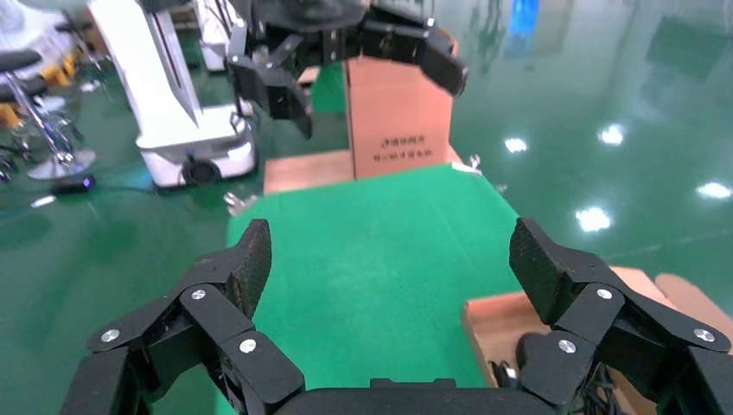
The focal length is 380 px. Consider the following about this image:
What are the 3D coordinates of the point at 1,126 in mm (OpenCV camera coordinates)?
(-2444, -565, 2488)

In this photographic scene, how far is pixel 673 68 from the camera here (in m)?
2.731

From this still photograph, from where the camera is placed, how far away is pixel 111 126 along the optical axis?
2684 mm

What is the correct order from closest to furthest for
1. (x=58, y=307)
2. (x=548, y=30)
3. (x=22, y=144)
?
(x=58, y=307), (x=22, y=144), (x=548, y=30)

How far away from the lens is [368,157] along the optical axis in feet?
5.013

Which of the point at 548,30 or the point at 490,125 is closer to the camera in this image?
the point at 490,125

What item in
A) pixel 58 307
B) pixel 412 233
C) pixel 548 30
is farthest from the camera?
pixel 548 30

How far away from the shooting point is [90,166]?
89.46 inches

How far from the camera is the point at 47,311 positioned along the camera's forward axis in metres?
1.442

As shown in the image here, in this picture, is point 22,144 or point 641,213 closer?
point 641,213

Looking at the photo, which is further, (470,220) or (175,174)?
(175,174)

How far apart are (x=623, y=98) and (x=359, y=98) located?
79.20 inches

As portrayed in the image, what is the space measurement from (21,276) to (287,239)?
1.578m

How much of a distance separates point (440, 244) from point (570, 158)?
60.56 inches

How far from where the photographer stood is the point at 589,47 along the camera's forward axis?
317.6cm

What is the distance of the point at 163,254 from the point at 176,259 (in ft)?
0.264

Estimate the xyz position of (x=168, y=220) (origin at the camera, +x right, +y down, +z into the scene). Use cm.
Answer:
(-97.5, 4.5, 182.9)

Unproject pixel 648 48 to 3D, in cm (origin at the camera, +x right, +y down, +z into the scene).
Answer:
(229.1, -133.3, 305.5)

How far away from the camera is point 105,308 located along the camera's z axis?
1.443 meters

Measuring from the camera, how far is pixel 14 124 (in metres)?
2.540

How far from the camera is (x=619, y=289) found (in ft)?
0.335

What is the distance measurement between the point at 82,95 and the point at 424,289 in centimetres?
377.0

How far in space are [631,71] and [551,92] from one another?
75.1 cm
